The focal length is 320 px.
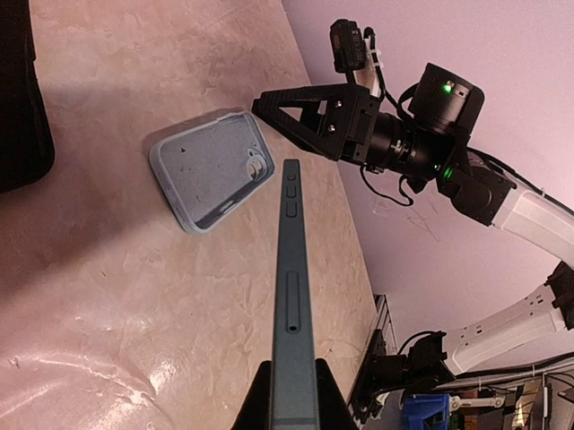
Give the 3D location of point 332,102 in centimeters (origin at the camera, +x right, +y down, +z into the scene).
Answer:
(3.7, -9.4, 25.1)

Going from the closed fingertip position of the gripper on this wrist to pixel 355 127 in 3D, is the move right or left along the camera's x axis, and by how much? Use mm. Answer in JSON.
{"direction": "right", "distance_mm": 55}

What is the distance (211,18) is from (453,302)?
69.3 cm

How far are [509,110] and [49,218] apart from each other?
0.671 metres

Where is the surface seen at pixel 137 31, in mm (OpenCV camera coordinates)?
(-123, -150, 208)

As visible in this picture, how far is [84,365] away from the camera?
0.133 m

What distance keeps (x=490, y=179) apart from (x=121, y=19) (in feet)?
1.202

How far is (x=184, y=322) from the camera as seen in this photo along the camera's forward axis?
20.5 centimetres

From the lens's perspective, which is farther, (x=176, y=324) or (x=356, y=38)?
(x=356, y=38)

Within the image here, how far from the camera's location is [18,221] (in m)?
0.119

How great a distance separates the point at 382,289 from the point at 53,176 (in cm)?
67.3

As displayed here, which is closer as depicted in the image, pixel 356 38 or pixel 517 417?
pixel 356 38

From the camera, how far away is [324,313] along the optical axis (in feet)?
1.313

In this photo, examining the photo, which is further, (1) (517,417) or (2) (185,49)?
(1) (517,417)

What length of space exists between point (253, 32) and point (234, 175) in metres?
0.237

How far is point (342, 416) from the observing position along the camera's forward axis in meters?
0.062

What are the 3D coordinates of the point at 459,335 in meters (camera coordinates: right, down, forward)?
(0.272, 0.190, 0.427)

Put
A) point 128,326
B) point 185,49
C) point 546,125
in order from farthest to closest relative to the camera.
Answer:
point 546,125 > point 185,49 > point 128,326

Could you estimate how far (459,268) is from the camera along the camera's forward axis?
599mm

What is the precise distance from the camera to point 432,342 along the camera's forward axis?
454 mm

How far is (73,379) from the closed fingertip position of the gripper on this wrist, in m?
0.124

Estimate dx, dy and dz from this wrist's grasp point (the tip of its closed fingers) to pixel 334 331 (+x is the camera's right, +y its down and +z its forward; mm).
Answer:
(62, 108, 321)

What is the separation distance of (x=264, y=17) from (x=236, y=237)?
367mm

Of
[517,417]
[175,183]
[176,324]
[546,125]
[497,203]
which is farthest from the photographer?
[517,417]

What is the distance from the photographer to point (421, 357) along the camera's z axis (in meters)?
0.446

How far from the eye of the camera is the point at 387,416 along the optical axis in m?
0.561

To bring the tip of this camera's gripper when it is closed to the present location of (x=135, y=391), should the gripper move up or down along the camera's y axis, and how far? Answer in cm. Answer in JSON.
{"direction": "down", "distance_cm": 5.5}
